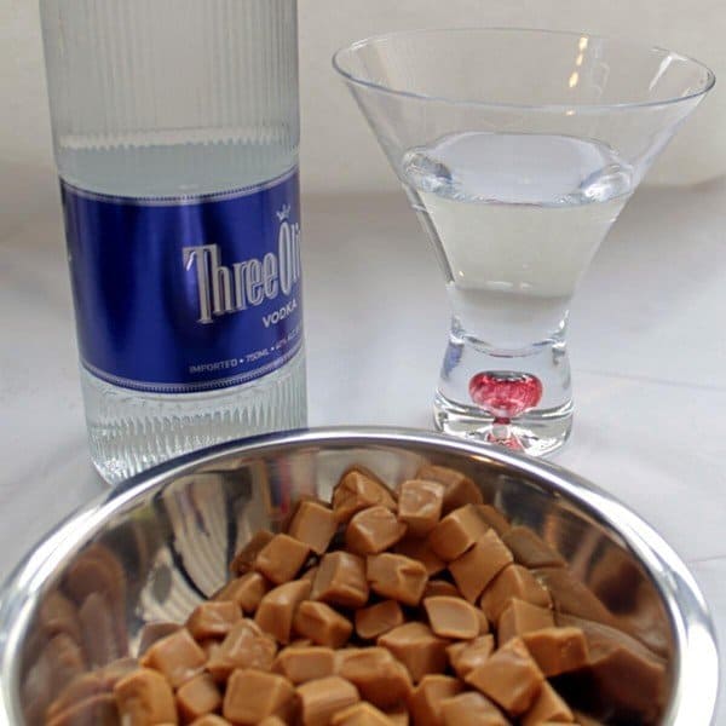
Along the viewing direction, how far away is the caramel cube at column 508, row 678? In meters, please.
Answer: 0.503 meters or so.
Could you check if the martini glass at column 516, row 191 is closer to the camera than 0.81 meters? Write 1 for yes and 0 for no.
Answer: 1
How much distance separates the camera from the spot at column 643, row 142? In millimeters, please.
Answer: I'd say 606 millimeters.
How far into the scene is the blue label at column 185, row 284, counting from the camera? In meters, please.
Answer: It's about 0.578 meters away.
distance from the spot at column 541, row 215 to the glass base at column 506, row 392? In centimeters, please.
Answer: That's roughly 7.3 centimeters.
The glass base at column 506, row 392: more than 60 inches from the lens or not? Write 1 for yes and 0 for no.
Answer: 0
